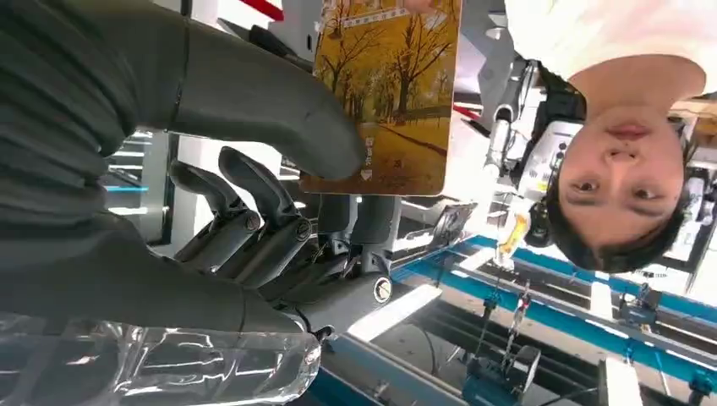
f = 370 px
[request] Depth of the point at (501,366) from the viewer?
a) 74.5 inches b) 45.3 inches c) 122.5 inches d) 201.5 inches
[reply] a) 74.5 inches
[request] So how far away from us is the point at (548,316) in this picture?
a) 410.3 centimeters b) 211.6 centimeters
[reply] a) 410.3 centimeters
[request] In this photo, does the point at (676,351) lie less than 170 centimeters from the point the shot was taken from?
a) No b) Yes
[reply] a) No
